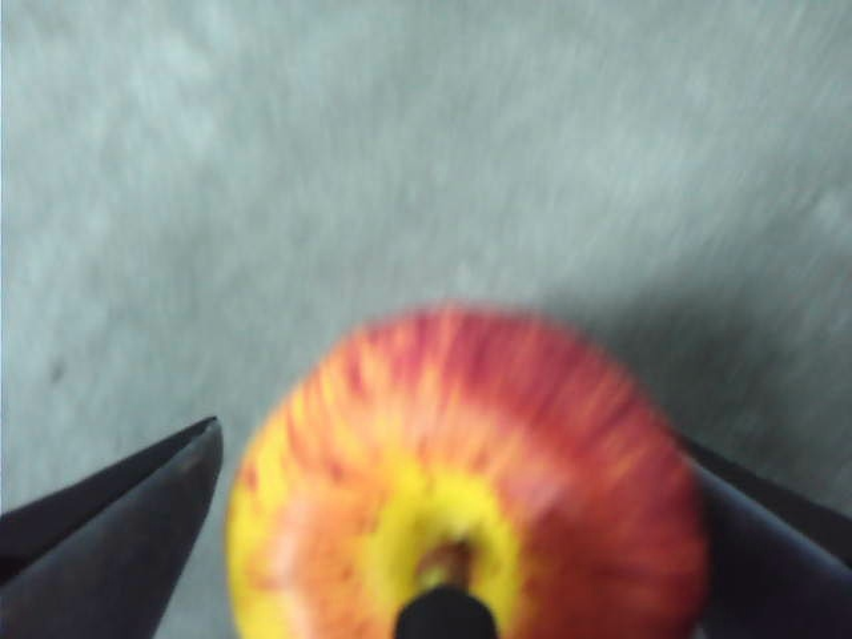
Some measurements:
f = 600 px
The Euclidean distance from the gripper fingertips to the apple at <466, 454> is 62 mm.
